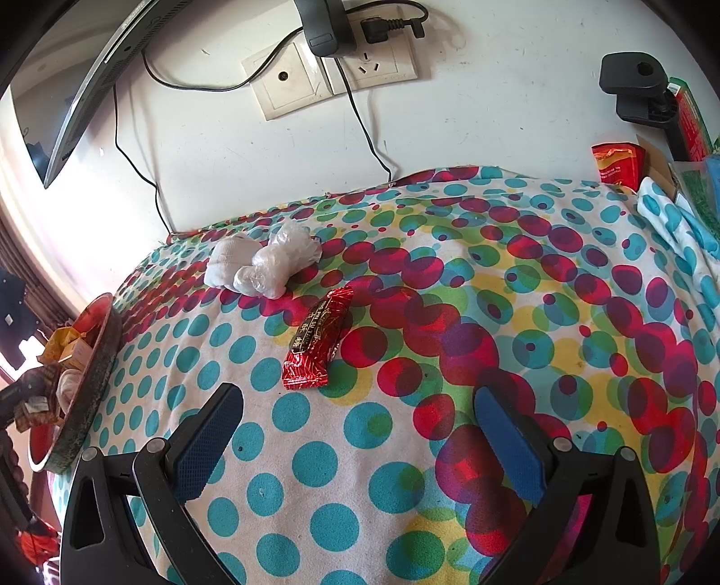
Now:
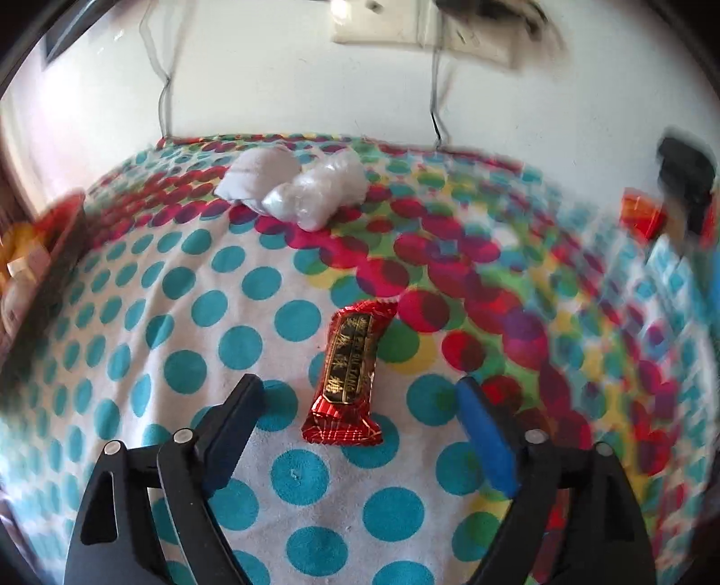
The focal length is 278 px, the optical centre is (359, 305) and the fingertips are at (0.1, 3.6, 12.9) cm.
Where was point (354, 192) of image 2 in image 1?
[304, 255]
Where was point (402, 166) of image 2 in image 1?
[358, 212]
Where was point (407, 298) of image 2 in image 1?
[349, 338]
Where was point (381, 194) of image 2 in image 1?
[336, 247]
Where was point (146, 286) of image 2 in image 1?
[167, 365]
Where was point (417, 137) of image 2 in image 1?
[371, 179]
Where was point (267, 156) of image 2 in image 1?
[228, 246]
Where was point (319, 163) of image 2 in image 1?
[269, 242]
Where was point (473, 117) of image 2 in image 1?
[410, 140]
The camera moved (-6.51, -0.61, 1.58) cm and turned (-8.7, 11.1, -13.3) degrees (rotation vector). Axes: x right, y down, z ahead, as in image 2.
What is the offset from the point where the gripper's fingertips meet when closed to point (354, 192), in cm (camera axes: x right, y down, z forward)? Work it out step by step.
Match in image 1: (304, 255)
Lens distortion: small
Corrected for the turn = (304, 255) rotated by (8.7, -11.1, 13.3) degrees = (261, 186)
Shift in x = 261 - 354 = -93 px
Pixels from centre = 261 - 359 = -98 px
Depth = (focal length × move right - pixels from centre × move ahead) / shift = (278 × (-6.51) - (-98) × 1.58) / (-93) = (-1809.78 - (-154.84)) / (-93) = -1654.94 / (-93) = 17.8 cm
Right of the camera ≈ -0.3 cm
Down from the camera ≈ -7.7 cm
From the fingertips = (right, down, depth) - fingertips = (-0.3, -7.7, 17.8) - (0.1, 3.6, 12.9) = (-0.4, -11.3, 4.9) cm
Is that point where the fingertips would close? no
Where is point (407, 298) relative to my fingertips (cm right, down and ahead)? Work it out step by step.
Match in image 1: (349, 338)
Lens distortion: small
Corrected for the turn = (349, 338) rotated by (8.7, -11.1, 13.3) degrees = (292, 287)
Shift in x = 292 - 407 = -115 px
Pixels from centre = 292 - 359 = -67 px
Depth = (focal length × move right - pixels from centre × move ahead) / shift = (278 × (-6.51) - (-67) × 1.58) / (-115) = (-1809.78 - (-105.86)) / (-115) = -1703.92 / (-115) = 14.8 cm
Right of the camera = (x - centre x) × depth / focal length = (407 - 359) × 14.8 / 278 = 2.6 cm
Down from the camera = (y - centre y) × depth / focal length = (298 - 305) × 14.8 / 278 = -0.4 cm
From the fingertips = (right, down, depth) - fingertips = (2.6, -0.4, 14.8) - (0.1, 3.6, 12.9) = (2.5, -4.0, 1.9) cm
Is that point where the fingertips would close? no
